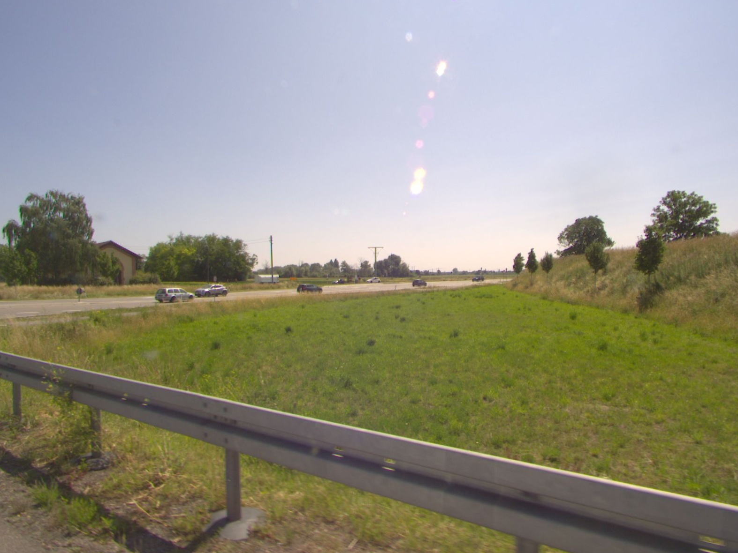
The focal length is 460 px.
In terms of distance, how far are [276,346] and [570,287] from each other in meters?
47.2

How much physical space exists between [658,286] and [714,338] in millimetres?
14089

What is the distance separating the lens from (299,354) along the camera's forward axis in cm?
2019

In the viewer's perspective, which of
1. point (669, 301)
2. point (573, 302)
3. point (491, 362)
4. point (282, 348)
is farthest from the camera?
point (573, 302)

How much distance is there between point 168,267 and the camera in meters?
70.4

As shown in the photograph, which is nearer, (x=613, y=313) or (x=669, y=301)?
(x=669, y=301)

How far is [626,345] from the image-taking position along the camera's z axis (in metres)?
21.5

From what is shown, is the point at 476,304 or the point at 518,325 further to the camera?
the point at 476,304

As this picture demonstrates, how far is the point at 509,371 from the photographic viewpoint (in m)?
16.4

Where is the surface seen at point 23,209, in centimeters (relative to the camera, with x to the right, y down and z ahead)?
(-5398, -1000, 7407)

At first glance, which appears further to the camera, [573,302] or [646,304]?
[573,302]

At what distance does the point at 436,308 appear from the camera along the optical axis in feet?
146

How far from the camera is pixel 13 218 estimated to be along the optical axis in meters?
74.1

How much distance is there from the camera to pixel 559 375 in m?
15.4

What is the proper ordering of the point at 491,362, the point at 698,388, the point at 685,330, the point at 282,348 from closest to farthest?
the point at 698,388, the point at 491,362, the point at 282,348, the point at 685,330

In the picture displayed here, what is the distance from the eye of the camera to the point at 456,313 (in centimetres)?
3837

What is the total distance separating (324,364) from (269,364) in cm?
224

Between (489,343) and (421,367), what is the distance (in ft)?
20.7

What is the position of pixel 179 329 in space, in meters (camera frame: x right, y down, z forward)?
(-11.78, 3.20, 29.08)

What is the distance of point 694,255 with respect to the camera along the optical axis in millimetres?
34258

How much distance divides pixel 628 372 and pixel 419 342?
9822 mm

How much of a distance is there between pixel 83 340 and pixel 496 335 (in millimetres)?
20368

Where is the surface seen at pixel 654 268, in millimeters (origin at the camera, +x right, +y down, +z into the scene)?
(22753, -579, 36003)
